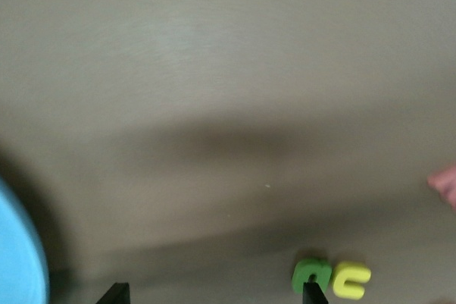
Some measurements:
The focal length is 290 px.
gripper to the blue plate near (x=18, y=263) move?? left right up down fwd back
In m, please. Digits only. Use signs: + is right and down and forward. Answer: (-0.12, -0.01, 0.01)
